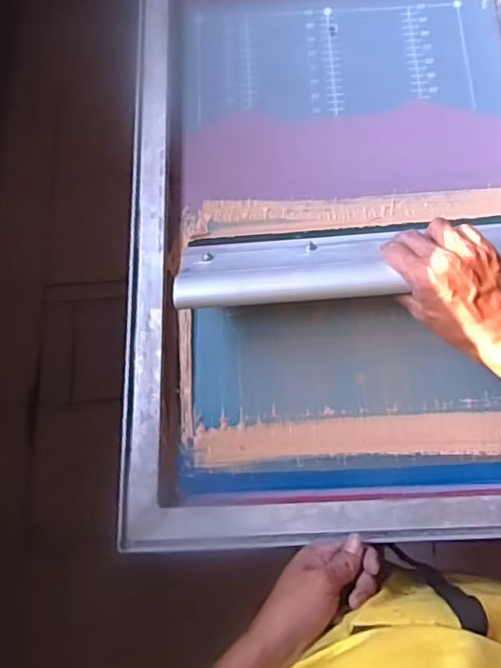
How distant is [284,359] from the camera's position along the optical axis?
1.934ft

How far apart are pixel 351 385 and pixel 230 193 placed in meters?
0.247

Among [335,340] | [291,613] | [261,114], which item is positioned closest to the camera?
[291,613]

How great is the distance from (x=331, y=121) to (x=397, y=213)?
0.137 meters

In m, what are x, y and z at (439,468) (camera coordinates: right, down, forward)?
(0.180, 0.125, 0.566)

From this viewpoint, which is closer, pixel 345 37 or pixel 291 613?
pixel 291 613

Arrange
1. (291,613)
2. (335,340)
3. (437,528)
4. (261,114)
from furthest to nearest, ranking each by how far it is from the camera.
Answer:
1. (261,114)
2. (335,340)
3. (437,528)
4. (291,613)

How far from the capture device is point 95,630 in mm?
1379

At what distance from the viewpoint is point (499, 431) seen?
57.0 cm

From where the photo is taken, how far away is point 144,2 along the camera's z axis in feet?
2.202

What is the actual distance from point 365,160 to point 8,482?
112.2 centimetres

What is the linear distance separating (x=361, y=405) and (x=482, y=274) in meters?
0.177

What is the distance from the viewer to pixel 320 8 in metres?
0.678

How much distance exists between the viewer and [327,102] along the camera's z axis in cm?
65.5

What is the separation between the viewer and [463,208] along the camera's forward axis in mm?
612

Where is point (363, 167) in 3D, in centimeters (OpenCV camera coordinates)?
(12.8, -18.7, 63.9)

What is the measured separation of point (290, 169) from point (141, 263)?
19.9cm

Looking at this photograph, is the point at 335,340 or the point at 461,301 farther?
the point at 335,340

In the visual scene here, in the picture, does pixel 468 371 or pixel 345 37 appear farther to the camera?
pixel 345 37

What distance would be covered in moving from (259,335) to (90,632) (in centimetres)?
107.9

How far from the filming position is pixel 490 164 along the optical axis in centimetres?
62.1

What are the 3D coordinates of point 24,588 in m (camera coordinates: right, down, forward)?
(-0.480, 0.536, 1.337)

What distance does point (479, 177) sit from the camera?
62.0cm
